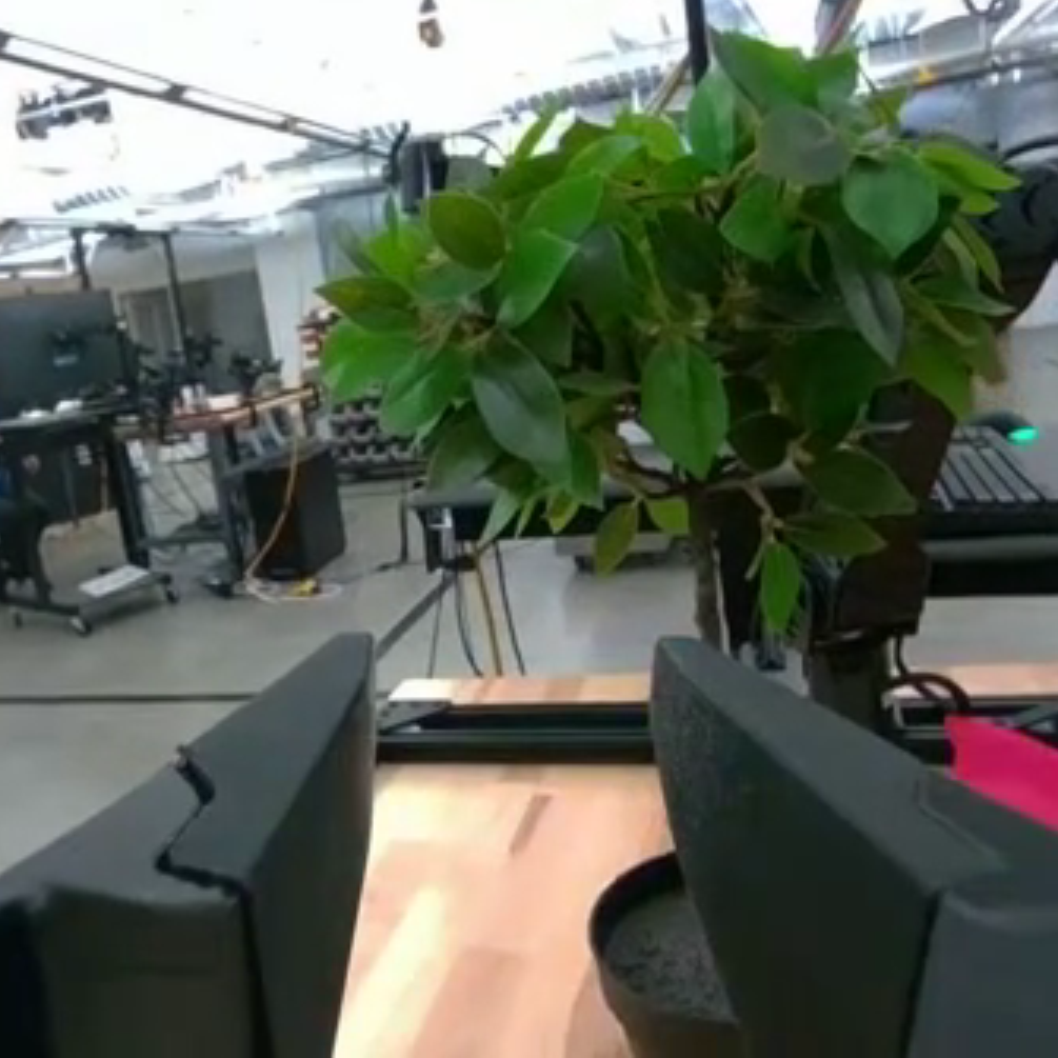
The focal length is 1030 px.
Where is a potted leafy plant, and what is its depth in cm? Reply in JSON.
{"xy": [705, 273], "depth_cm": 30.8}
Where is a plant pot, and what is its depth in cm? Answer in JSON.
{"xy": [655, 967], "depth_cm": 44.9}
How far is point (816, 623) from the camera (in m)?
0.79
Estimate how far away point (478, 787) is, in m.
0.86
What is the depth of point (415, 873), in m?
0.75
